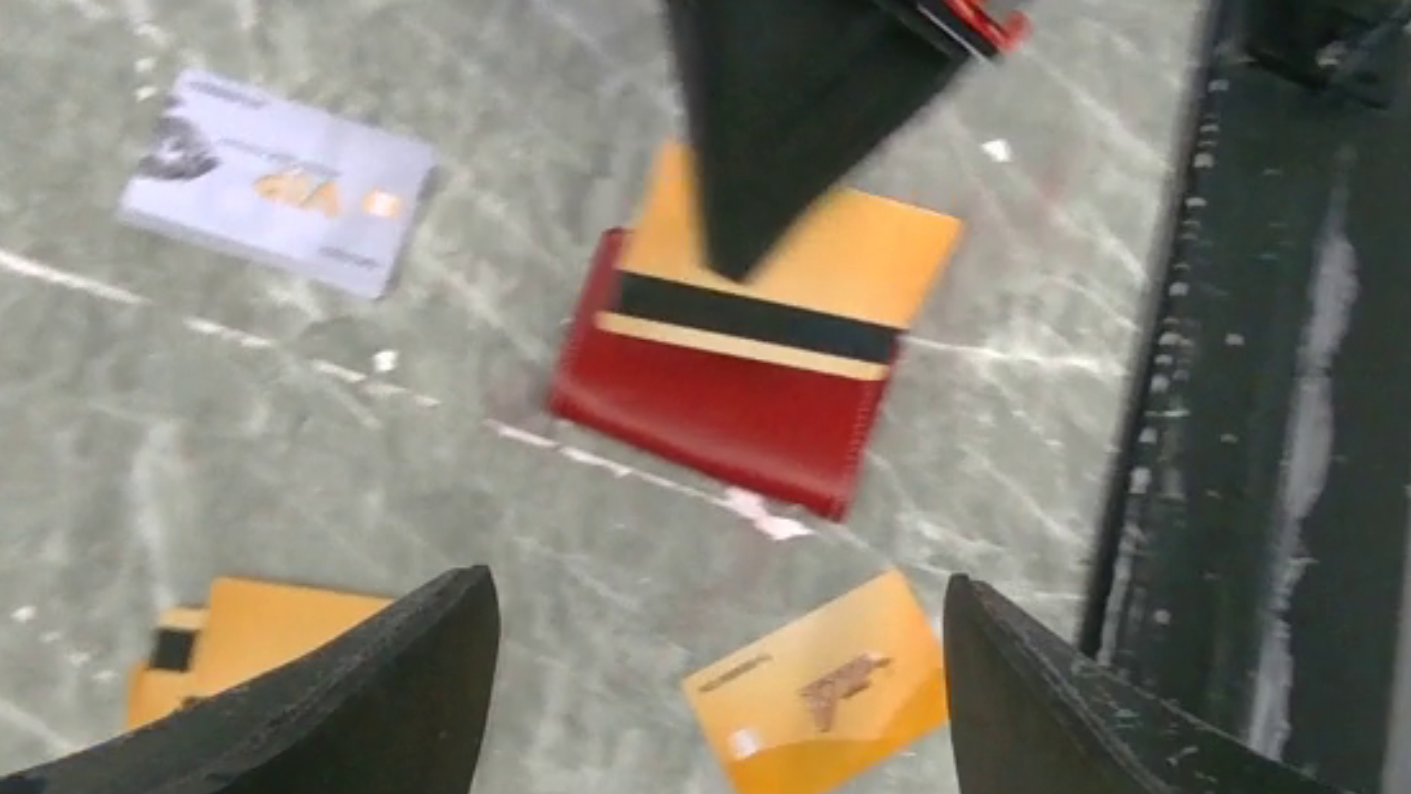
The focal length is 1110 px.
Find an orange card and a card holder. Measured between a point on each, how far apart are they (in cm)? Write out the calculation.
Orange card: at (831, 692), depth ≈ 37.0 cm
Card holder: at (762, 422), depth ≈ 36.9 cm
Difference in the image plane ≈ 9.3 cm
Depth difference = 37.0 − 36.9 = 0.1 cm
Total distance = √(difference in the image plane² + depth difference²) = √(9.3² + 0.1²) = 9.3 cm
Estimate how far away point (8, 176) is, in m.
0.35
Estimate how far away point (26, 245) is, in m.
0.35
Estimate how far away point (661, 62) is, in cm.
41.3
